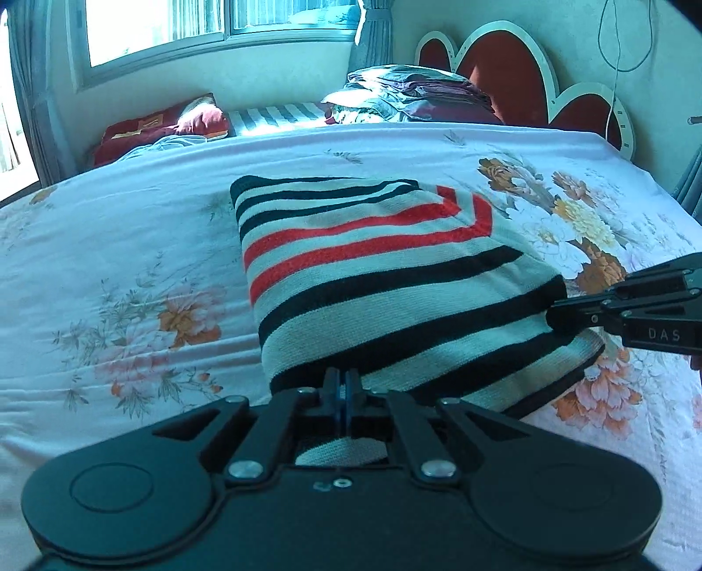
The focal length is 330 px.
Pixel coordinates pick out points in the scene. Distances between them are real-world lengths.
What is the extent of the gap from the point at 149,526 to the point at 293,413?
0.173 feet

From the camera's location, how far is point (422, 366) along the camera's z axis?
0.171 meters

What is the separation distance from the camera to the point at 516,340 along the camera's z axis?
0.599ft

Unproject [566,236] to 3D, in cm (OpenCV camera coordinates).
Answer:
(29.2, -8.2, 35.1)

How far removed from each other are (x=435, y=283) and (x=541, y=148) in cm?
59.6

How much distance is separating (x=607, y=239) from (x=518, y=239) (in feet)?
0.861

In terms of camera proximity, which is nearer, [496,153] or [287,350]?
[287,350]

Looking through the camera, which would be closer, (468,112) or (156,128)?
(468,112)

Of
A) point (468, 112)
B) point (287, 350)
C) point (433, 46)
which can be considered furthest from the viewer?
point (433, 46)

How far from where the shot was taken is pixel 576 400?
19.6cm

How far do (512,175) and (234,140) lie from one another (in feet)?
1.481

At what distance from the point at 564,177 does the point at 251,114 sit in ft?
4.945

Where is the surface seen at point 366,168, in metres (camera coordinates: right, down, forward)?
(0.030, -0.175, 0.415)

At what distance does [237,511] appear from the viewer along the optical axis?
0.155ft

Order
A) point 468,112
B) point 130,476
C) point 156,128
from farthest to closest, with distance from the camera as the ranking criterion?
point 156,128 → point 468,112 → point 130,476

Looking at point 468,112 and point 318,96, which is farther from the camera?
point 318,96

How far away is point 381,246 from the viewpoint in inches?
9.13

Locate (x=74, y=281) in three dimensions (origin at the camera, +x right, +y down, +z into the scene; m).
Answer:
(-0.275, -0.017, 0.250)

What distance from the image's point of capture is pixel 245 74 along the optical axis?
1.425 metres

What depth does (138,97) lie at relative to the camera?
1239 mm

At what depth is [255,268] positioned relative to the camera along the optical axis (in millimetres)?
227

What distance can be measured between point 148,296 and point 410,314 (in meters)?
0.218

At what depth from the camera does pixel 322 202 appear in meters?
0.285
